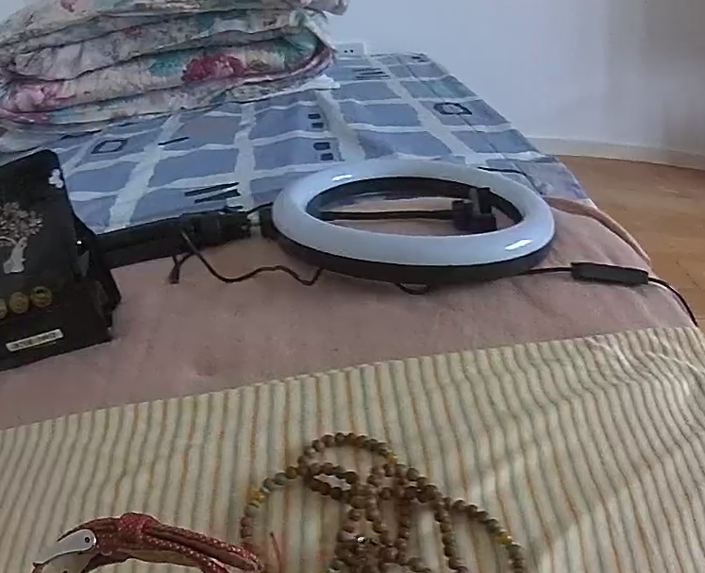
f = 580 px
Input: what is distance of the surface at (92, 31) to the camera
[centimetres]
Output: 96.4 centimetres
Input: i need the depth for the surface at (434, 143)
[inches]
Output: 31.9 inches
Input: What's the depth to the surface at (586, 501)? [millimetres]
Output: 269 millimetres
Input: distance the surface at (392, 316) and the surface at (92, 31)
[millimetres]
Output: 907 millimetres
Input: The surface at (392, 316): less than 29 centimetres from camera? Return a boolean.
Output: false
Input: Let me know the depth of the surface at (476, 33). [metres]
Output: 1.512 metres
